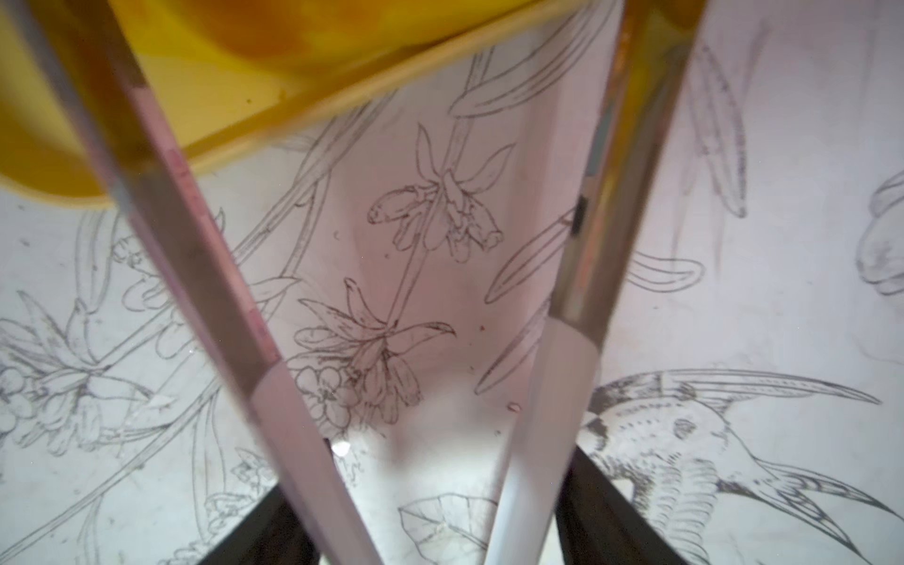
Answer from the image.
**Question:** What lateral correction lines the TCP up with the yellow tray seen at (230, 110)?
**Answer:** For the yellow tray seen at (230, 110): 5.8 cm to the left.

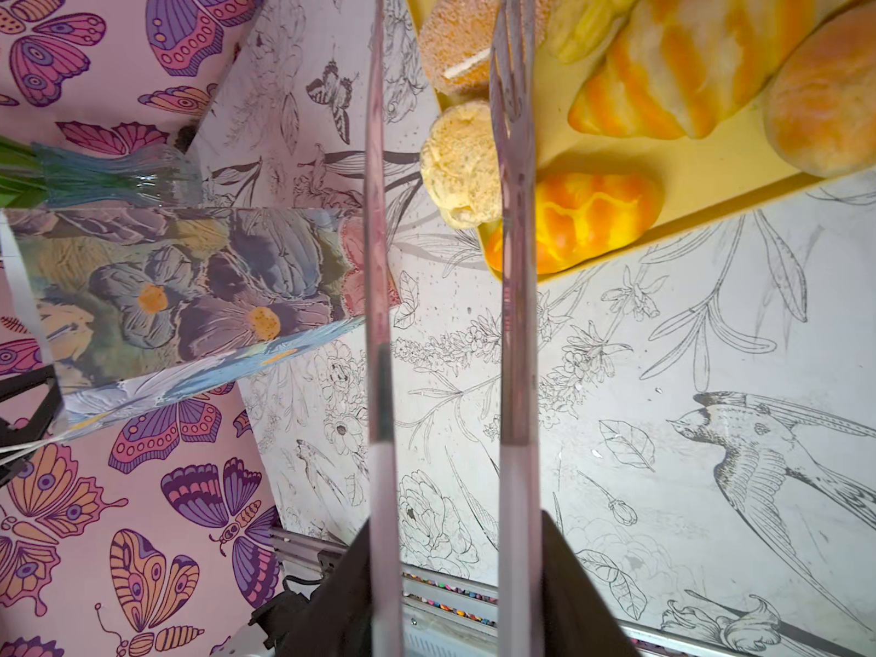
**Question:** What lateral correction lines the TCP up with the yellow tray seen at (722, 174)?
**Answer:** For the yellow tray seen at (722, 174): 15.7 cm to the right.

